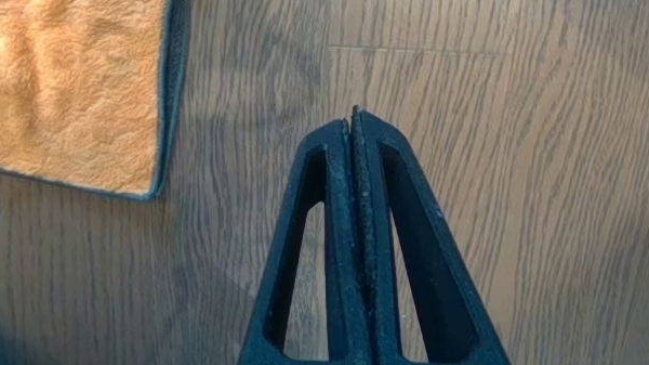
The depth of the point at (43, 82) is 46.5 centimeters.
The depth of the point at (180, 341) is 55.5 centimeters.
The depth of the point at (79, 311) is 54.4 centimeters.
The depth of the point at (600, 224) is 53.0 centimeters.
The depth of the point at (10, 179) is 50.1 centimeters.
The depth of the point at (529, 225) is 52.7 centimeters.
